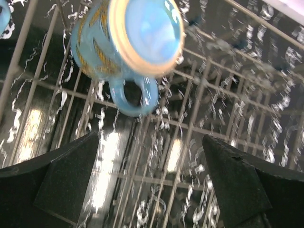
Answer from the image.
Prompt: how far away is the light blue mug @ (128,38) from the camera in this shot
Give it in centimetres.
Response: 14.6 centimetres

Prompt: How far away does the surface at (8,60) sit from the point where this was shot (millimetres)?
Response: 280 millimetres

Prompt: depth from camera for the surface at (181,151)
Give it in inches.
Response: 15.1 inches

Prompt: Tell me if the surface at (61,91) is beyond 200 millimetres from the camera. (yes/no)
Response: yes

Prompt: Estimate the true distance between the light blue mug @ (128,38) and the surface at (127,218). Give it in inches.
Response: 13.1 inches

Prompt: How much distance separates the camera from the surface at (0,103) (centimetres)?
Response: 27.9 centimetres

